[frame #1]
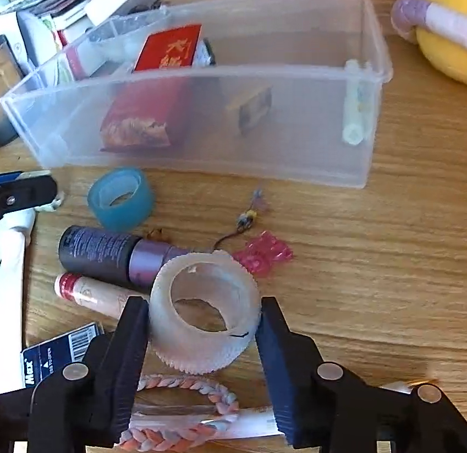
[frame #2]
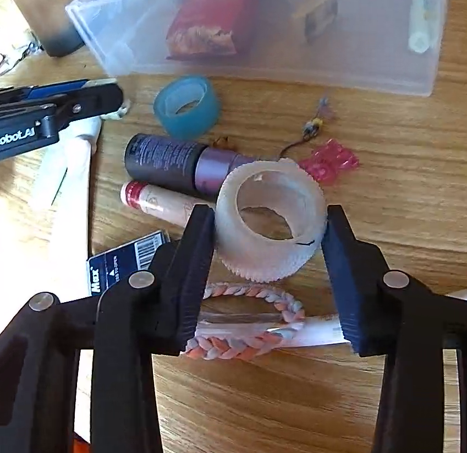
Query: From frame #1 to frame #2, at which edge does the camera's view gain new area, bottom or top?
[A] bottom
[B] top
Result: A
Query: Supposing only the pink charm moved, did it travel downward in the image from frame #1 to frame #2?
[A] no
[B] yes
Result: A
